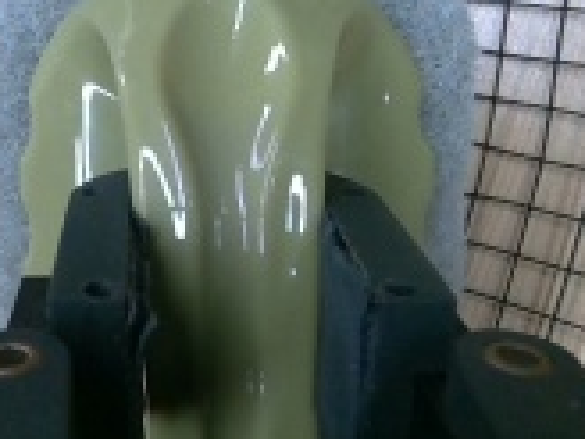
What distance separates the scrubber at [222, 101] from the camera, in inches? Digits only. 3.5
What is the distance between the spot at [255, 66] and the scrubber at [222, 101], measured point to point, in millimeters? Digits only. 5
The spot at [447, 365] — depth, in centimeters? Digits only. 8.2
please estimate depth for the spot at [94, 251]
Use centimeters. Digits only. 8.0
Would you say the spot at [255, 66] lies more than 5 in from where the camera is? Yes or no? no
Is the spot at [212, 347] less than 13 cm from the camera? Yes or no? yes
